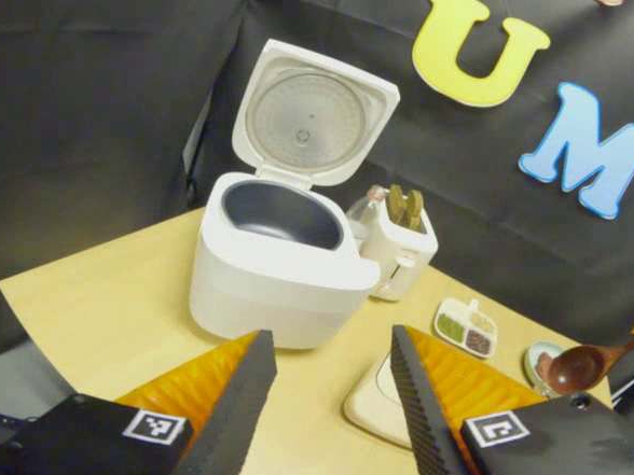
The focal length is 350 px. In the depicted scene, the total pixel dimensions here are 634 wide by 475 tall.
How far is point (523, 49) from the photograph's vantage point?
2.121ft

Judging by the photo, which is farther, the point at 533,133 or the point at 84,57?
the point at 533,133

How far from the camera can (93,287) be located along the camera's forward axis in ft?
1.544

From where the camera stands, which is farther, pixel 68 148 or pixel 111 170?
pixel 111 170

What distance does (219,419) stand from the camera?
0.085 m

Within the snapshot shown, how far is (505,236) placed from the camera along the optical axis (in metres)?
0.879

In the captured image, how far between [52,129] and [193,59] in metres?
0.461

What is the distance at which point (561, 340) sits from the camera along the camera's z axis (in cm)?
82.2

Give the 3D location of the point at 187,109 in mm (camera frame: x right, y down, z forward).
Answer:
(-402, -426, 920)

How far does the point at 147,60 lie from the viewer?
697 millimetres

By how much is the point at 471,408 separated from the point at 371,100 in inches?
22.20

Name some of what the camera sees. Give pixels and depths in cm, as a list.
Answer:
- light wooden table [108, 310]: 45.4 cm

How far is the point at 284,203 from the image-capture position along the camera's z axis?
25.74 inches

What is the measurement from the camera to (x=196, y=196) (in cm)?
120.4

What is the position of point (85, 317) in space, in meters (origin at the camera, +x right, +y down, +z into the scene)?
(-0.347, 0.151, 0.423)

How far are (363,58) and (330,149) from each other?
17.03 inches

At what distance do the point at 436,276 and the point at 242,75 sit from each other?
2.920ft
